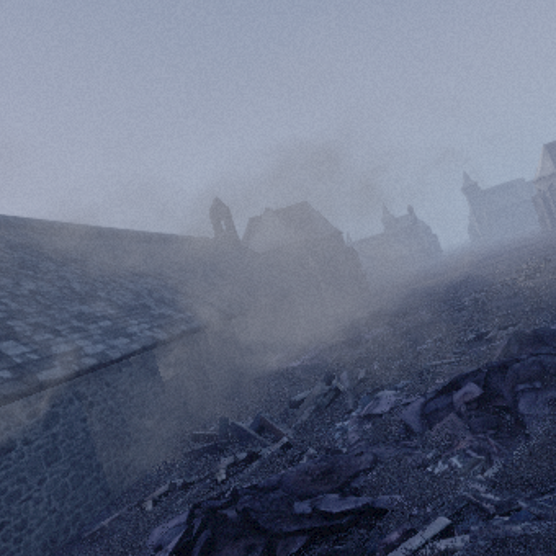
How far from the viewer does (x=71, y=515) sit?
440 inches

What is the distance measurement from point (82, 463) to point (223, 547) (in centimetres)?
601

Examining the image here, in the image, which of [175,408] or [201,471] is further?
[175,408]

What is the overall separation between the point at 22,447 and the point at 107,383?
9.80 feet

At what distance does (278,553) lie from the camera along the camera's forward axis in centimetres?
631

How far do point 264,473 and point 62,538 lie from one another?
13.5 feet

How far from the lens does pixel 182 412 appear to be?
651 inches

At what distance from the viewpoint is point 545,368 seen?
8330mm

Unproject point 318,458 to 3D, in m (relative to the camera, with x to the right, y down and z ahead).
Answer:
(0.73, 2.84, 8.94)

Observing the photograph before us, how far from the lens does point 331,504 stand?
6703 millimetres

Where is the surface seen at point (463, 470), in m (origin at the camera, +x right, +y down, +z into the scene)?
(2.49, 2.48, 7.02)

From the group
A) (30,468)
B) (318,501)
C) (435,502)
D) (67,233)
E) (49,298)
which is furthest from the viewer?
(67,233)

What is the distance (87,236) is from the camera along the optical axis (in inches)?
1025

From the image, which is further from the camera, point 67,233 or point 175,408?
point 67,233

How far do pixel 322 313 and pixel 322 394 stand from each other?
34.6m

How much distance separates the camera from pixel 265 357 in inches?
1035

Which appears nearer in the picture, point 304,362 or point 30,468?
point 30,468

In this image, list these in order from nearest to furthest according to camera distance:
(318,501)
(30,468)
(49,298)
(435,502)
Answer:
(435,502)
(318,501)
(30,468)
(49,298)

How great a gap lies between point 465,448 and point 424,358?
6.41 metres

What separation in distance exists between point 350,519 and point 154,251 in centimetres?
2476

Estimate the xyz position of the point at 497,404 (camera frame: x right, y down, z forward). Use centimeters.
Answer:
(363, 203, 846)

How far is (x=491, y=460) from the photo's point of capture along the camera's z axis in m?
7.19

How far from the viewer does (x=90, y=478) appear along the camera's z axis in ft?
39.2
